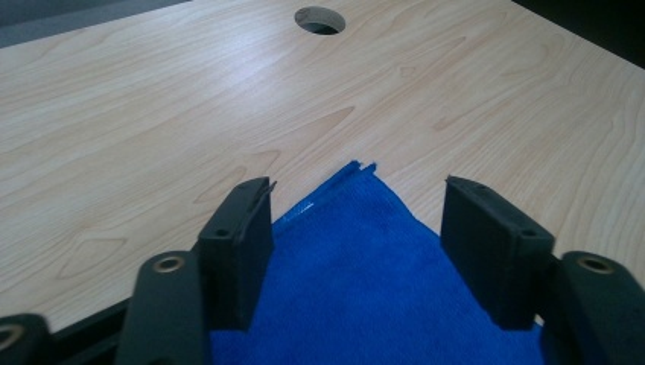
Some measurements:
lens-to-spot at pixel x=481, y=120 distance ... 263mm
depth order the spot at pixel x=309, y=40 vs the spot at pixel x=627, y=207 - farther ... the spot at pixel x=309, y=40
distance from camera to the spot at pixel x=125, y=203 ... 178mm
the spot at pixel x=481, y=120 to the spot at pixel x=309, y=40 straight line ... 161mm
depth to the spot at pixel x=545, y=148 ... 255mm
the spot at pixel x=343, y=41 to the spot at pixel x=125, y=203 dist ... 223mm
